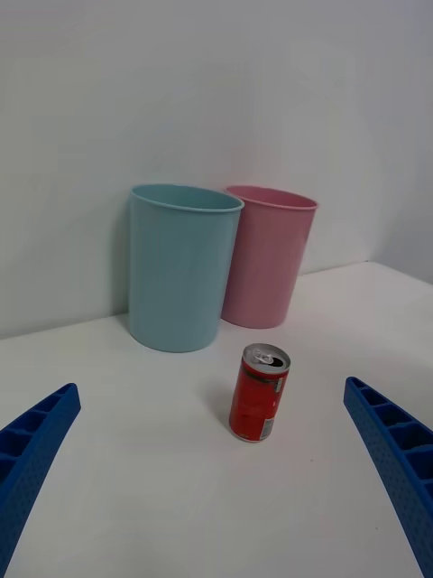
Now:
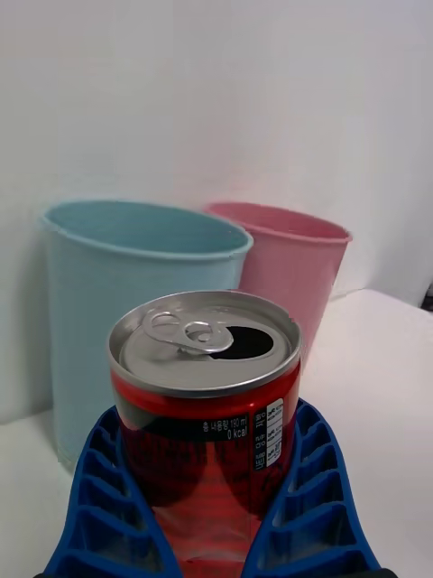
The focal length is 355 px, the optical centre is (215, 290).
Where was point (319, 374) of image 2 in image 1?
[307, 311]
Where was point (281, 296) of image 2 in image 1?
[268, 244]
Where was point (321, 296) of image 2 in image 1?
[297, 246]
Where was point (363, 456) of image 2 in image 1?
[321, 353]
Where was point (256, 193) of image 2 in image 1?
[263, 179]
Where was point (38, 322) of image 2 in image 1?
[120, 256]
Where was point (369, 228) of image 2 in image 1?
[367, 208]
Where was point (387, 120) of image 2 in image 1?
[377, 121]
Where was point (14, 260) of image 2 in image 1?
[110, 217]
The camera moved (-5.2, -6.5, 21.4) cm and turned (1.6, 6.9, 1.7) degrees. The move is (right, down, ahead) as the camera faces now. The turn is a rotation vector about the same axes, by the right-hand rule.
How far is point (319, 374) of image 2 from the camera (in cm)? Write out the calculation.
In image 1: (307, 311)
Lens distortion: small
Without the rotation = (307, 311) rotated by (-1.6, -6.9, -1.7) degrees = (263, 318)
Parallax in x = 263 - 319 = -56 px
Pixels from centre = 263 - 215 = 48 px
Depth = (focal length * move right - pixels from centre * move ahead) / parallax = (355 * (-5.2) - 48 * 21.4) / (-56) = (-1846 - 1027.2) / (-56) = -2873.2 / (-56) = 51.3 cm
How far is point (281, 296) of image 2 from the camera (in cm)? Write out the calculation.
In image 1: (268, 244)
Lens distortion: small
Without the rotation = (268, 244) rotated by (-1.6, -6.9, -1.7) degrees = (224, 254)
Parallax in x = 224 - 281 = -57 px
Pixels from centre = 224 - 215 = 9 px
Depth = (focal length * move right - pixels from centre * move ahead) / parallax = (355 * (-5.2) - 9 * 21.4) / (-57) = (-1846 - 192.6) / (-57) = -2038.6 / (-57) = 35.8 cm
